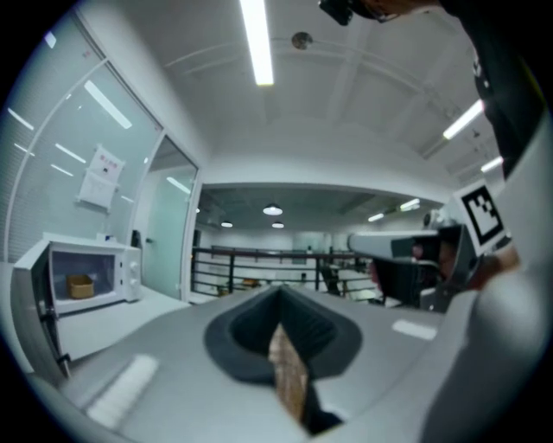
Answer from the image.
Which object lies further away from the lens, the spot at pixel x=270, y=207 or the spot at pixel x=314, y=237? The spot at pixel x=314, y=237
Estimate depth: the spot at pixel x=308, y=221. Measure in feet. Round it. 22 feet
Depth estimate for the spot at pixel x=162, y=175, please. Measure in feet. Round it. 5 feet
Check whether the spot at pixel x=244, y=214 lies at a greater depth than the spot at pixel x=365, y=117. Return a boolean. True
What distance separates the spot at pixel x=335, y=141 from the camera (feet)? Round it. 7 feet
